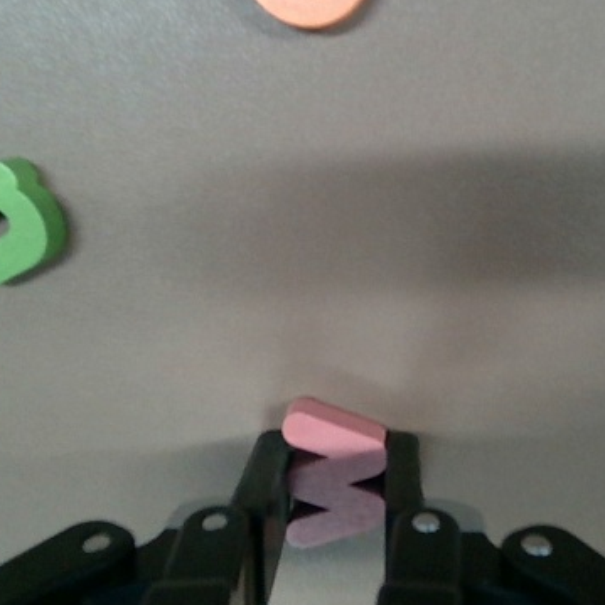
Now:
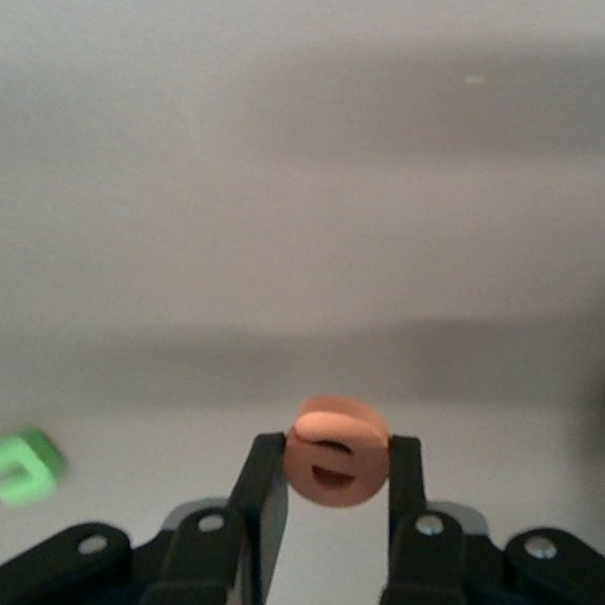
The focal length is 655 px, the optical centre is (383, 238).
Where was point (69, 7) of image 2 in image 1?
out of view
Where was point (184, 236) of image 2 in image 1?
out of view
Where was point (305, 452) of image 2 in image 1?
moved
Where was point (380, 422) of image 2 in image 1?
moved
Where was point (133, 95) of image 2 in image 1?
out of view
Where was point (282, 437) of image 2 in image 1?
on the gripper
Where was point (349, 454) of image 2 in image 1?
moved
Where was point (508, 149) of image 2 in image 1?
out of view
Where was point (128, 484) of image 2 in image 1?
[175, 263]
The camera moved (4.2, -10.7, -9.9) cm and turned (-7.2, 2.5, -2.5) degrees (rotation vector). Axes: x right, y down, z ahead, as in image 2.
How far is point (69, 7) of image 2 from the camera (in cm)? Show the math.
Same point in image 1: out of view, so can't triangulate
Depth ~ 18.4 cm
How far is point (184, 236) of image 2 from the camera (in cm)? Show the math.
Same point in image 1: out of view, so can't triangulate
Depth ~ 20.8 cm
